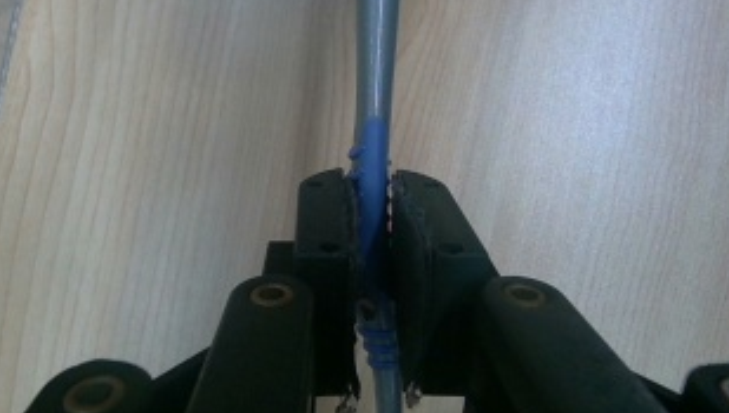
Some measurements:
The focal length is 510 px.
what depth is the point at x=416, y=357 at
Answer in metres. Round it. About 0.08 metres.
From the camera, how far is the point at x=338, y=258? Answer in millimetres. About 78 millimetres.
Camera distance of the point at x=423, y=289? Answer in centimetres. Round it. About 8 centimetres.
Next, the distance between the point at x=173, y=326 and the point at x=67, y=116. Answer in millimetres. About 87 millimetres.
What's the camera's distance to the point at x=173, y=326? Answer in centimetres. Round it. About 17 centimetres.
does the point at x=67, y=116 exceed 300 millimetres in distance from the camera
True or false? False.
